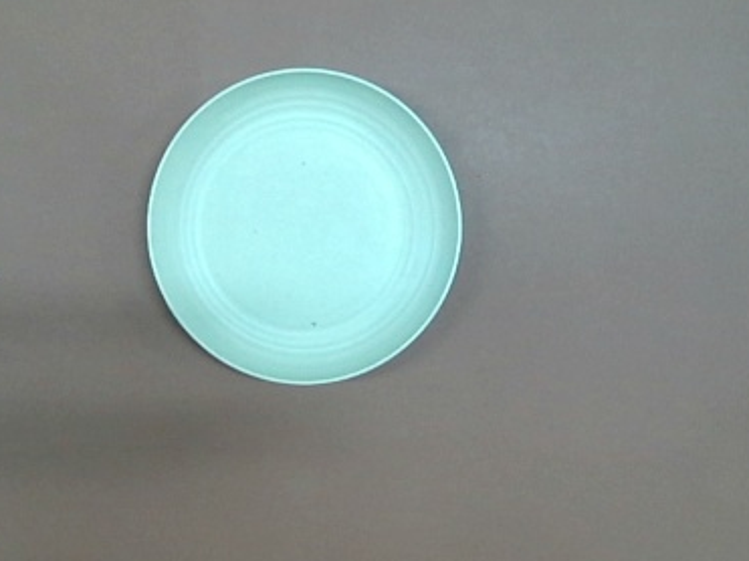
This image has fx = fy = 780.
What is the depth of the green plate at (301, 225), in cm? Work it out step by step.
Real span ≈ 22.4 cm
Edges: (303, 69), (303, 384)
Span in the image = 384 − 69 = 315 px
Depth = focal length × real span / span in the image = 780 × 22.4 / 315 = 55.5 cm
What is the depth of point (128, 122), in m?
0.57
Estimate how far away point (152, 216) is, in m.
0.56
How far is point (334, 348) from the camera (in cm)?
57.9
